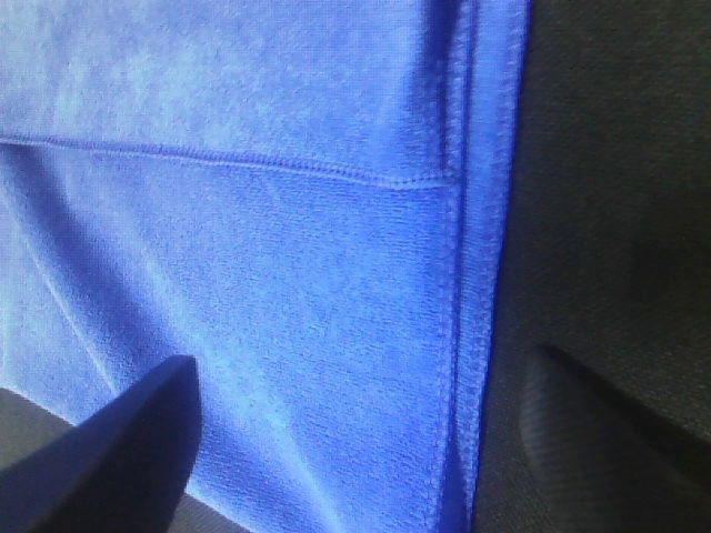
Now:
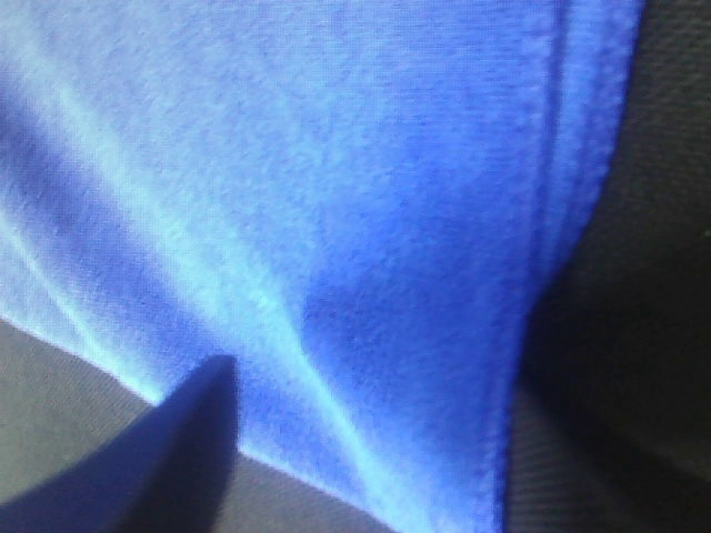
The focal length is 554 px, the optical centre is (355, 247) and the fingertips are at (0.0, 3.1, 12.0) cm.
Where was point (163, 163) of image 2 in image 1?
[218, 321]
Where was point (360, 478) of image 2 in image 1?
out of view
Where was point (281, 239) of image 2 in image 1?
[295, 380]
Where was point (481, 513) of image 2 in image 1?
out of view
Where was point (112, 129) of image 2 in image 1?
[183, 294]
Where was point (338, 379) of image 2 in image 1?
[327, 479]
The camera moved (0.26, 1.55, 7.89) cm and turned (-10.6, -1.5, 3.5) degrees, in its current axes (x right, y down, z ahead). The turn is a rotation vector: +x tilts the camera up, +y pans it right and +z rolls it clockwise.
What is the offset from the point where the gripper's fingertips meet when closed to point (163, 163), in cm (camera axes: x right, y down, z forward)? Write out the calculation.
Match in image 1: (218, 321)
Lens distortion: small
Corrected for the turn = (218, 321) rotated by (10.6, 1.5, -3.5) degrees = (236, 226)
Parallax in x = 236 − 163 = 73 px
Pixels from centre = 236 − 355 = -119 px
Depth = (focal length × move right − pixels from centre × move ahead) ÷ parallax = (554 × 0.26 − (-119) × 7.89) ÷ 73 = (144.04 − (-938.91)) ÷ 73 = 1082.95 ÷ 73 = 14.8 cm
Right of the camera = (x − centre x) × depth ÷ focal length = (163 − 355) × 14.8 ÷ 554 = -5.1 cm
Down from the camera = (y − centre y) × depth ÷ focal length = (163 − 247) × 14.8 ÷ 554 = -2.2 cm
Offset = (right, down, depth) − fingertips = (-5.1, -2.2, 14.8) − (0.0, 3.1, 12.0) = (-5.1, -5.3, 2.8) cm
Between the fingers? no
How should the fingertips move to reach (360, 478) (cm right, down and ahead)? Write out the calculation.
Match in image 1: out of view, so can't triangulate
Depth ≈ 13.9 cm
Right of the camera = (x − centre x) × depth ÷ focal length = (360 − 355) × 13.9 ÷ 554 = 0.1 cm
Down from the camera = (y − centre y) × depth ÷ focal length = (478 − 247) × 13.9 ÷ 554 = 5.8 cm
Offset = (right, down, depth) − fingertips = (0.1, 5.8, 13.9) − (0.0, 3.1, 12.0) = (0.1, 2.7, 1.9) cm
Between the fingers? no
